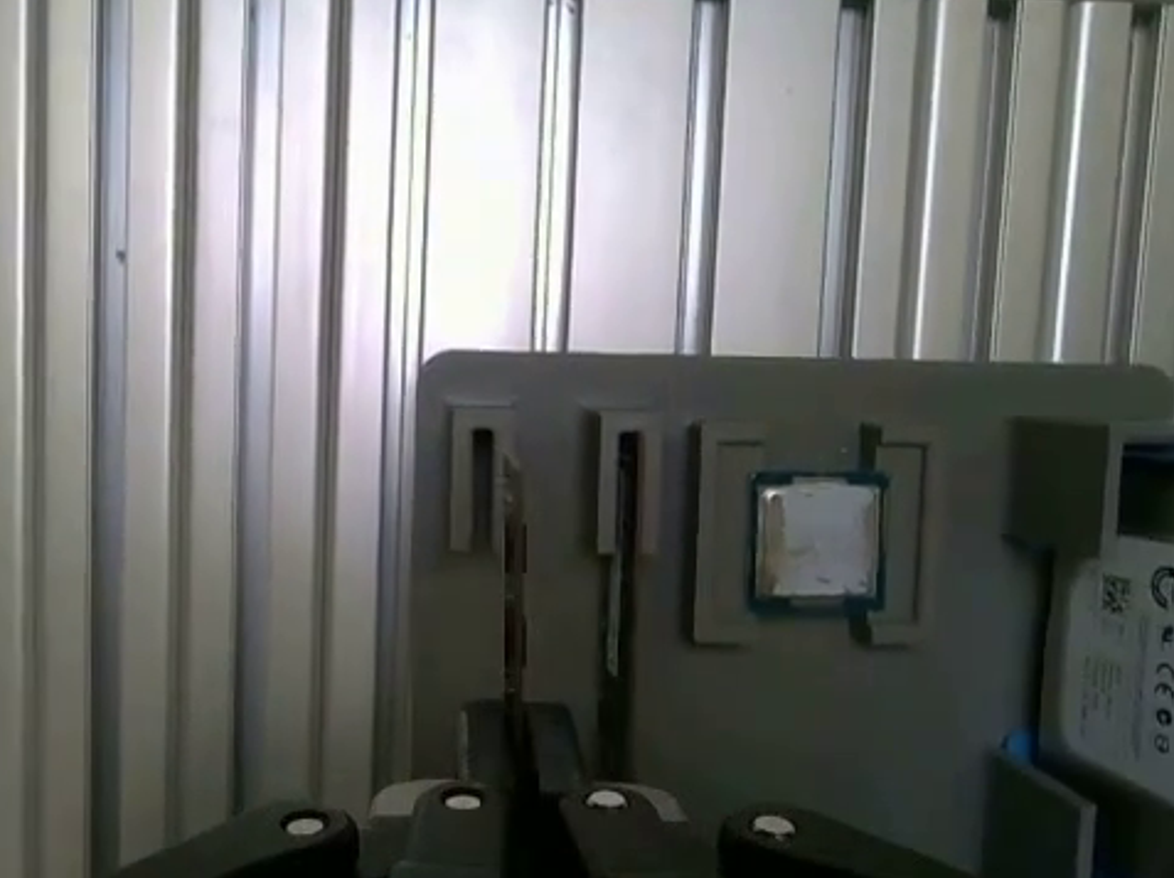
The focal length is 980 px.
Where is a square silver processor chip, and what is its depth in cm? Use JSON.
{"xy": [820, 527], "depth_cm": 24.7}
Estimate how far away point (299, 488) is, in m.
0.26
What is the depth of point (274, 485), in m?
0.26
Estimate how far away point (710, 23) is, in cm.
25.7
